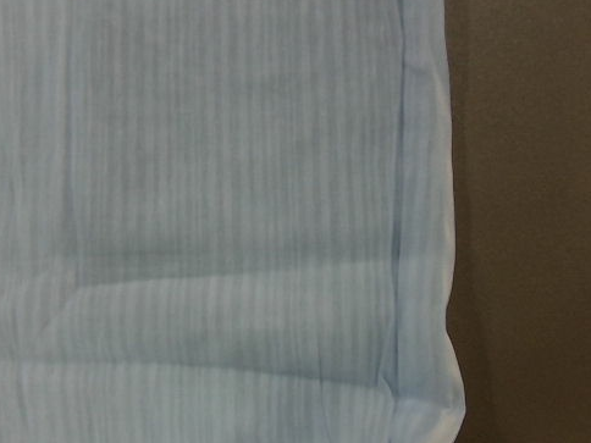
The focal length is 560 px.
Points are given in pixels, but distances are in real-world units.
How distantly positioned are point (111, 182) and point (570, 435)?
6.87 inches

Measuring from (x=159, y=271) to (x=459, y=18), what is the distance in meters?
0.134

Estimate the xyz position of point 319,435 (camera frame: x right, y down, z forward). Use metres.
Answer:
(0.008, 0.071, 0.184)

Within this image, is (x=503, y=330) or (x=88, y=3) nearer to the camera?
(x=503, y=330)

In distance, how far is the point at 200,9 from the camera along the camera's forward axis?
7.90 inches

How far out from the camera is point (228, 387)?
18.9cm

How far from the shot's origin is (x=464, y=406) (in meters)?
0.178

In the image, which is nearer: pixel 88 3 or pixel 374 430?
pixel 374 430

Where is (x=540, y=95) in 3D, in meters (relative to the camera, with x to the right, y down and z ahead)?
(0.081, -0.042, 0.190)

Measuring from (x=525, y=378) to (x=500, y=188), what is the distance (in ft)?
0.205

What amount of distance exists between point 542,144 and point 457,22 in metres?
0.050

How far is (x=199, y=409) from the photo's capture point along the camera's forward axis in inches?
7.46

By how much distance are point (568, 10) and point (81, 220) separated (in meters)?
0.180

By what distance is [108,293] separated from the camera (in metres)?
0.194

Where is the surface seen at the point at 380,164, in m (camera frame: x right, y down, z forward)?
(0.028, -0.019, 0.190)

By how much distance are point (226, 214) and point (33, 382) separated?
9.0 cm

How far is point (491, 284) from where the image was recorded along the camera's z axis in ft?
0.611

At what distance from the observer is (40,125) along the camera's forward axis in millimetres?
202

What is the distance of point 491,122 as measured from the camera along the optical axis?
0.625ft

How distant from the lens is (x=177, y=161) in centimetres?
19.7
